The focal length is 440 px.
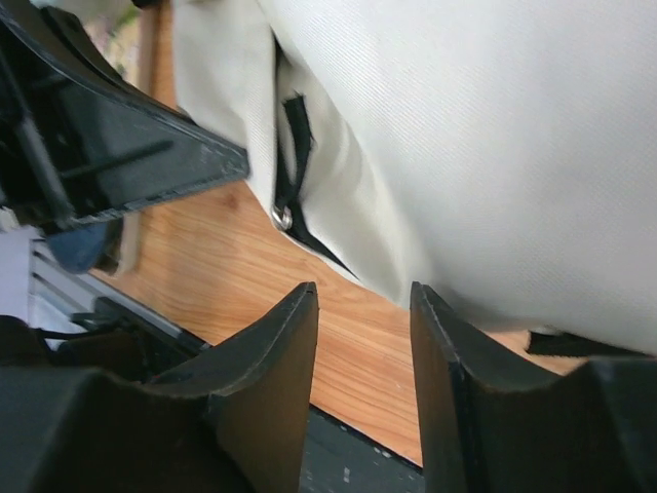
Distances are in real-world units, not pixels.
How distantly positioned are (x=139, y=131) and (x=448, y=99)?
0.461 feet

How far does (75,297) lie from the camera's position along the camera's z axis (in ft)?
1.734

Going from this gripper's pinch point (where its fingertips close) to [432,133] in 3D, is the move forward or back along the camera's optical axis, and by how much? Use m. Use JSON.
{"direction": "back", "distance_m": 0.021}

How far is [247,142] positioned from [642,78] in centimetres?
15.2

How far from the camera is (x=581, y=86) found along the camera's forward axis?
0.347 ft

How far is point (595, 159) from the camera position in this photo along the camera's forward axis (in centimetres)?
10.8

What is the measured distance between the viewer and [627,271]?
109 mm

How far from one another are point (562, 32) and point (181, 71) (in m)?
0.183

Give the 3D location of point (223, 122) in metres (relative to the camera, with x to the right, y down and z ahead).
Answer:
(-0.048, -0.057, 0.207)

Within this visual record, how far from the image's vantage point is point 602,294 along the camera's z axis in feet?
0.377

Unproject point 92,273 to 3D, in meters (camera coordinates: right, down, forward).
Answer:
(-0.253, 0.029, 0.495)

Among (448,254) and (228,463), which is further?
(448,254)

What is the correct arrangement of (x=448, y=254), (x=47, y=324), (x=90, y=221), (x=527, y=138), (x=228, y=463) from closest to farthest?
1. (x=228, y=463)
2. (x=527, y=138)
3. (x=448, y=254)
4. (x=90, y=221)
5. (x=47, y=324)

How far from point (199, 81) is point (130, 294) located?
285 millimetres

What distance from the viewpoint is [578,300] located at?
0.394 ft

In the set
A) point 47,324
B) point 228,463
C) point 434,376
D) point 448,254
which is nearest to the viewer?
point 228,463

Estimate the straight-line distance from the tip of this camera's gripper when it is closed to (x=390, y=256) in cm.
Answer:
2.6

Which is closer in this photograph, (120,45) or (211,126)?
(211,126)

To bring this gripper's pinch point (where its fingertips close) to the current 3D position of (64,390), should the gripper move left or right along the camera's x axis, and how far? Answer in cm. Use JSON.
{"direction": "left", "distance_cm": 2.7}

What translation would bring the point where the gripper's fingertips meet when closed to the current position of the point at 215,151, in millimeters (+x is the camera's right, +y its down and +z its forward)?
(-56, -59, 51)

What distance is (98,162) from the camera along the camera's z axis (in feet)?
0.664

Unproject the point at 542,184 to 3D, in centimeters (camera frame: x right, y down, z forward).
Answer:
(5.9, -1.7, 11.6)

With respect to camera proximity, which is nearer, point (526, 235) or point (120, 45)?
point (526, 235)

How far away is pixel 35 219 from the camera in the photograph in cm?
19.4

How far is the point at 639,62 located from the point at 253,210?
0.250 m

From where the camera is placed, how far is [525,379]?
2.70 inches

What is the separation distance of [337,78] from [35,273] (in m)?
0.618
